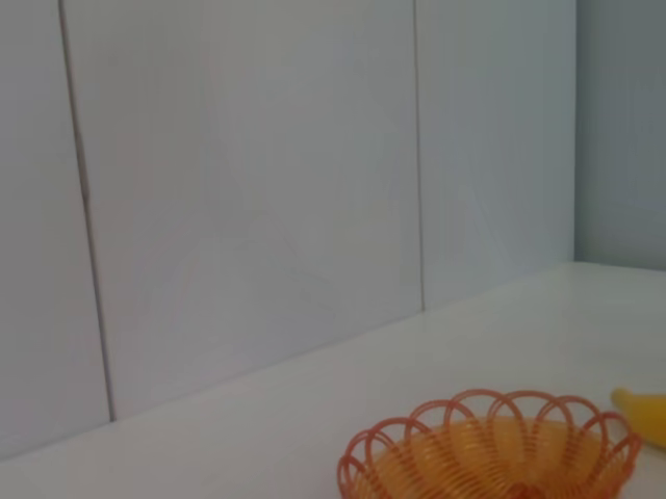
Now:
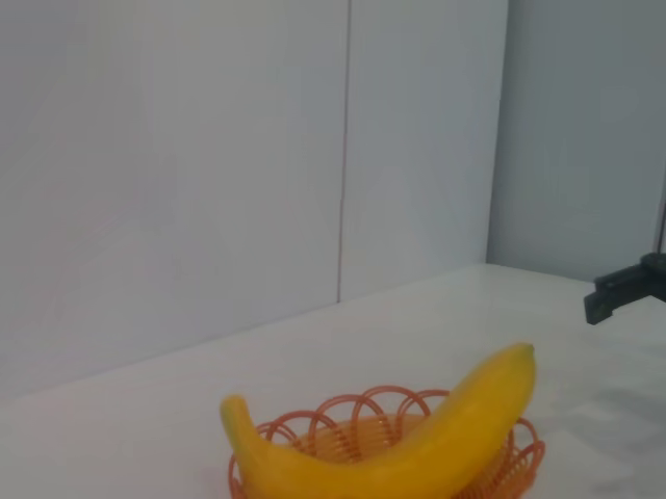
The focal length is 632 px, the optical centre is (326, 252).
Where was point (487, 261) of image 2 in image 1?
[575, 259]
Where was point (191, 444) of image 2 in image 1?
[294, 452]
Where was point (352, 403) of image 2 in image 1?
[442, 409]
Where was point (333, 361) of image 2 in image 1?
[422, 369]
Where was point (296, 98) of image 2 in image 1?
[367, 117]
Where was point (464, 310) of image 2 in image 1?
[553, 311]
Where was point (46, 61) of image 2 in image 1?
[141, 110]
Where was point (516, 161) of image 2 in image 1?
[597, 156]
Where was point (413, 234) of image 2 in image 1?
[494, 238]
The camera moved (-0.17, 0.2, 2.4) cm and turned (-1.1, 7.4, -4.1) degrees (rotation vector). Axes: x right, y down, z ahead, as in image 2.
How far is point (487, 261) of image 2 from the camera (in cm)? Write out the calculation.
Match in image 1: (575, 259)
Lens distortion: small
Without the rotation = (575, 259) rotated by (1.1, -7.4, 4.1) degrees = (484, 261)
Shift in x = 484 - 487 = -3 px, too small to triangulate
Depth ≈ 102.4 cm
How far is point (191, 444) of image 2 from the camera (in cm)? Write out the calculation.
Match in image 1: (294, 452)
Lens distortion: small
Without the rotation = (294, 452) rotated by (1.1, -7.4, 4.1) degrees = (198, 436)
Shift in y = 436 - 444 = -8 px, too small to triangulate
Depth ≈ 42.9 cm
